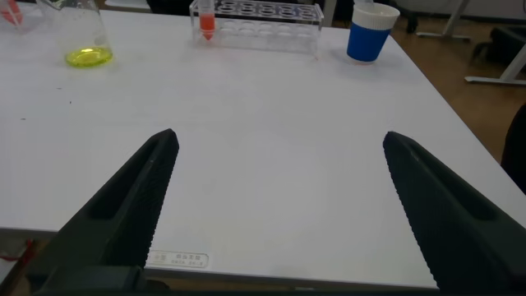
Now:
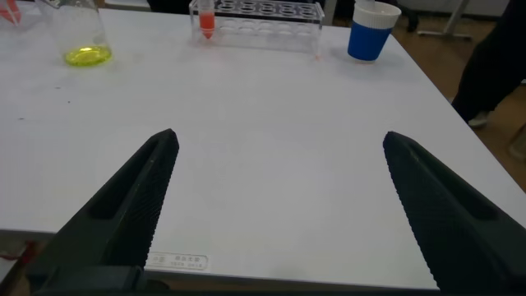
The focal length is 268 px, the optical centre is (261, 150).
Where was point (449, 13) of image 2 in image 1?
[449, 14]
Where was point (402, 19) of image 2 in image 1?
[401, 20]
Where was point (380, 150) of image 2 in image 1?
[380, 150]
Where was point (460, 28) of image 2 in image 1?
[459, 29]
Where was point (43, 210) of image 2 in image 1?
[45, 209]
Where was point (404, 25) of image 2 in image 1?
[403, 26]
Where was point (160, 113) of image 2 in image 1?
[161, 113]
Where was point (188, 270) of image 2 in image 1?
[189, 268]
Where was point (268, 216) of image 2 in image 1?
[268, 215]
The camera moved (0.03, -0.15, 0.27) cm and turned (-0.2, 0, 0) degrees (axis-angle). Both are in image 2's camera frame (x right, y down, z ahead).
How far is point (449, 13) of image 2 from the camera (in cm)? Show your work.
Same point in image 1: (449, 14)
Lens distortion: small
Corrected for the turn = (449, 14) rotated by (0.2, 0, 0) degrees = (449, 13)
Shift in x = 449 - 449 = 0 px, too small to triangulate
Estimated depth ~ 316.2 cm
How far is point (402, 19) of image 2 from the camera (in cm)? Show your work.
Same point in image 1: (401, 20)
Lens distortion: small
Corrected for the turn = (401, 20) rotated by (0.2, 0, 0) degrees = (401, 19)
Shift in x = 401 - 402 = -1 px, too small to triangulate
Estimated depth ~ 301.9 cm
